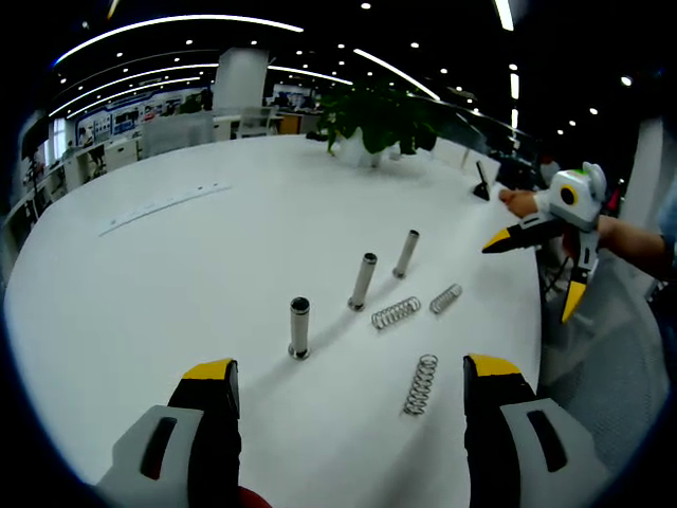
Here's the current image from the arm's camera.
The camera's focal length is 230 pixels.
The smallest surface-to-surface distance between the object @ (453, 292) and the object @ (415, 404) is 2.0 inches.
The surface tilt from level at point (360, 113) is 87°.
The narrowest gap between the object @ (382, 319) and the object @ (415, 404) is 1.7 inches.
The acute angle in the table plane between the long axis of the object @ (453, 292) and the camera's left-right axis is 35°.
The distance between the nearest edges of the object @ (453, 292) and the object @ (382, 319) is 0.5 inches.
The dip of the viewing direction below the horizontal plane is 36°.
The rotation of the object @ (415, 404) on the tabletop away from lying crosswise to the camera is 64°.
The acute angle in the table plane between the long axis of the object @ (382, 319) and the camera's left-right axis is 28°.
